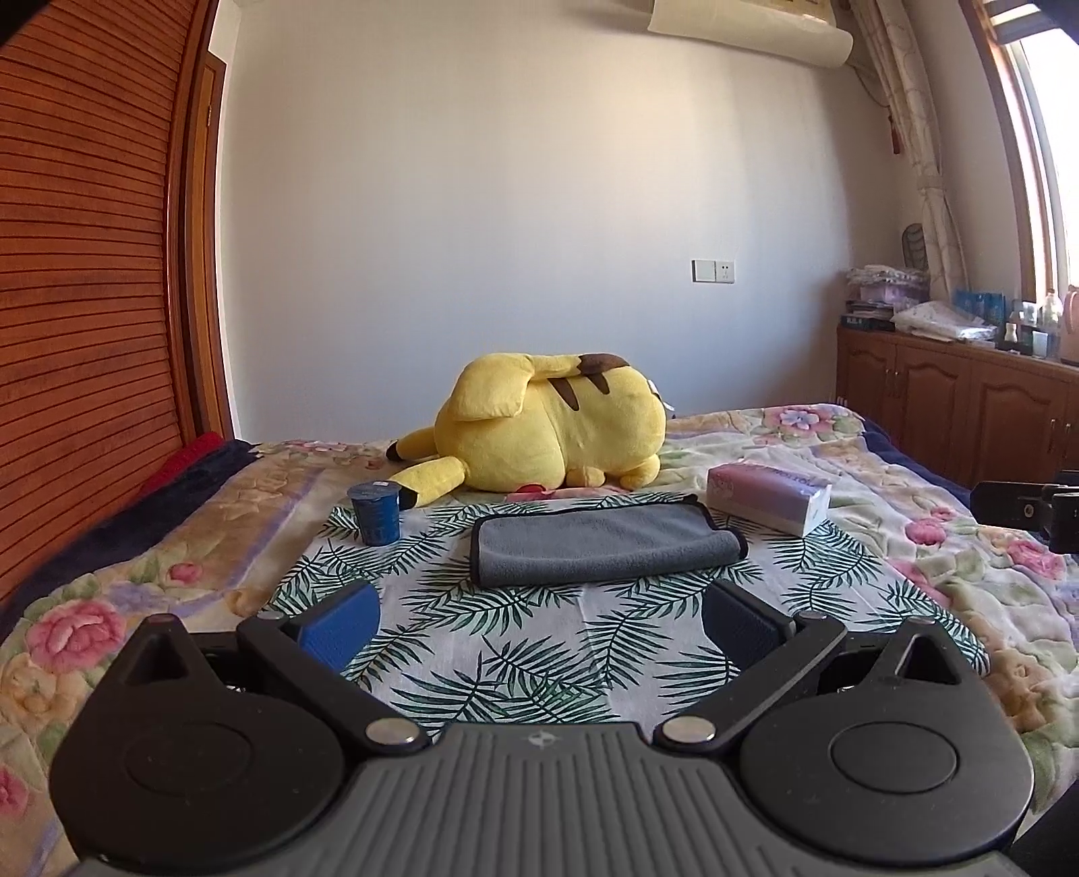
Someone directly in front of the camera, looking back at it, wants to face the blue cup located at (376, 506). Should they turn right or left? right
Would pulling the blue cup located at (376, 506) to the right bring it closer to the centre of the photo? yes
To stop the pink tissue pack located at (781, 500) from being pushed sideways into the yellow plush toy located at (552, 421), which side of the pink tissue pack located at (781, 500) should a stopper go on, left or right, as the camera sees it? left
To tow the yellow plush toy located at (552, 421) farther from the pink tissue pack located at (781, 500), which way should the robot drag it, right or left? left
